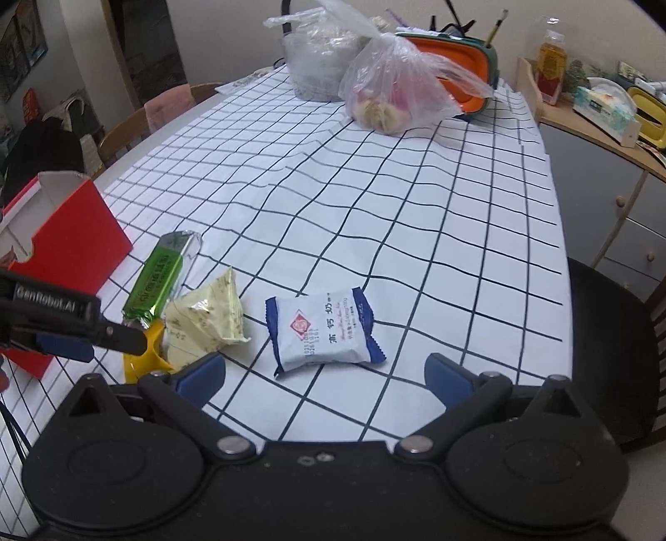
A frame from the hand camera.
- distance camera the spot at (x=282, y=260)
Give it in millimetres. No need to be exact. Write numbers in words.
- two hundred eighty-eight millimetres
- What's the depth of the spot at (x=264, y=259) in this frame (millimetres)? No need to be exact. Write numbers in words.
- two hundred ninety-three millimetres
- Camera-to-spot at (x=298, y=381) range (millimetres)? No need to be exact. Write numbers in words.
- two hundred fifteen millimetres
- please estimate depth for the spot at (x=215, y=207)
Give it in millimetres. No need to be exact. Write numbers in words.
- three hundred fifty-six millimetres
